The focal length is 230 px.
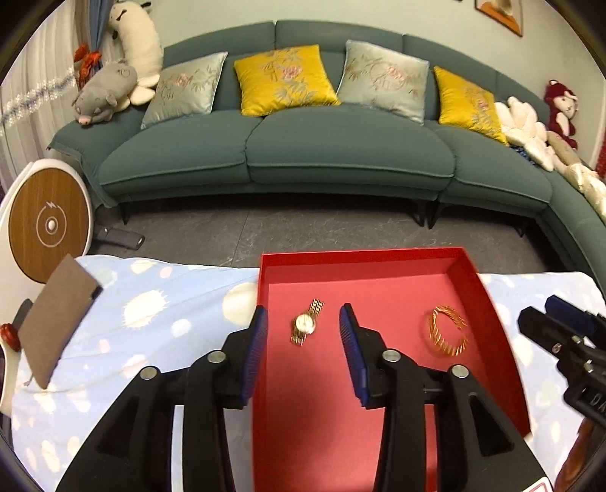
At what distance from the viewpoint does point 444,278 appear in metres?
0.264

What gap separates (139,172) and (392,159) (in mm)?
868

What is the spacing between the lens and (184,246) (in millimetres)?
845

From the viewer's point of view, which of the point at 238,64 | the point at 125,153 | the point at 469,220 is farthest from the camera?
the point at 469,220

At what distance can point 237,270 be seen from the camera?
0.271 metres

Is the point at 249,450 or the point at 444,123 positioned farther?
the point at 444,123

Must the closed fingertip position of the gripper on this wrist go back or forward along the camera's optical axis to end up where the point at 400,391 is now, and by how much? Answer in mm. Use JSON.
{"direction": "back", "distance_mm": 73}

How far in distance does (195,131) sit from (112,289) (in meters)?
0.678

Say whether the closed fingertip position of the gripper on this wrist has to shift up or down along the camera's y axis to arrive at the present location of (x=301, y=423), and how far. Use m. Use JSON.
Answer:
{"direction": "down", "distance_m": 0.108}

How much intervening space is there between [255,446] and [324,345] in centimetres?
11.8

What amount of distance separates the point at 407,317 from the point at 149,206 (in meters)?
1.283

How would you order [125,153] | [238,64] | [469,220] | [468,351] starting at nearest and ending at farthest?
[468,351] → [125,153] → [238,64] → [469,220]

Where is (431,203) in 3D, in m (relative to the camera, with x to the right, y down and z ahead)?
(0.540, -0.218, 0.877)

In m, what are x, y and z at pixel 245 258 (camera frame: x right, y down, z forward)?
(-0.207, 0.015, 0.806)

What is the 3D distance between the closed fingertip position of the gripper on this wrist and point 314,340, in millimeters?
99

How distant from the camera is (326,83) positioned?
834 millimetres

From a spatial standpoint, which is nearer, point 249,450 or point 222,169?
point 249,450

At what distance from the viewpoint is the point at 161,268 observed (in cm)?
27.2

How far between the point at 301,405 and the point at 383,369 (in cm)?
13.8

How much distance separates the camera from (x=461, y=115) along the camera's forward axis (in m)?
0.779

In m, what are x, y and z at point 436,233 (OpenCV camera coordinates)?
(0.564, -0.090, 0.892)

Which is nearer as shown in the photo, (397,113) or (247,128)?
(247,128)

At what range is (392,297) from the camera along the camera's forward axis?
0.815 feet

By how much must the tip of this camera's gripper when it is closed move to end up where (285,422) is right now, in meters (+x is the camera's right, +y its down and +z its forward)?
(-0.016, 0.107, 0.031)

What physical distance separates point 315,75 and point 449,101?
0.656m

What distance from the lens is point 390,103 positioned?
823 millimetres

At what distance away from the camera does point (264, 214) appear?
0.969 m
